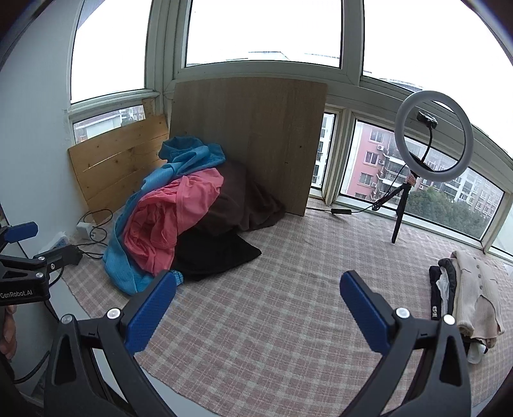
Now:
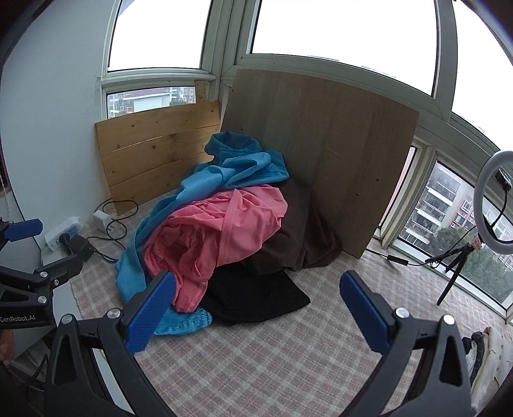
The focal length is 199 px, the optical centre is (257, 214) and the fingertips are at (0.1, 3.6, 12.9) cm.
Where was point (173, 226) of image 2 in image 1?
[142, 209]
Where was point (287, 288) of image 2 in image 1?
[240, 245]
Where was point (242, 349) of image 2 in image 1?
[211, 296]
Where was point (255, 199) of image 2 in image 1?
[198, 178]
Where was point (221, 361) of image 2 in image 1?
[196, 309]
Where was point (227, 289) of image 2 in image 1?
[191, 253]
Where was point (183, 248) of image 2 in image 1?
[152, 225]
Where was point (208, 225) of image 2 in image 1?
[166, 200]
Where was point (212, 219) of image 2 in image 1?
[168, 195]
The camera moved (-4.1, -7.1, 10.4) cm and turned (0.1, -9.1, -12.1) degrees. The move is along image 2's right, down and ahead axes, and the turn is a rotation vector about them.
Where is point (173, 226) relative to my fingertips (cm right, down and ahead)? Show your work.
Match in image 1: (142, 209)
Lens distortion: too large to triangulate
Depth ≈ 28.3 cm
Right of the camera ≈ -12.7 cm
Down from the camera ≈ 1.9 cm
Offset = (right, down, depth) − fingertips = (-12.7, 1.9, 28.3) − (0.1, 3.6, 12.9) = (-12.8, -1.7, 15.4) cm
Would closing now pinch that exact spot? no
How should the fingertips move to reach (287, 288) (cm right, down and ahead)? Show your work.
Match in image 1: (240, 245)
Lens distortion: too large to triangulate
Depth ≈ 35.9 cm
Right of the camera ≈ 5.8 cm
Down from the camera ≈ 14.3 cm
Offset = (right, down, depth) − fingertips = (5.8, 14.3, 35.9) − (0.1, 3.6, 12.9) = (5.7, 10.7, 23.0) cm
Would closing now pinch that exact spot? no
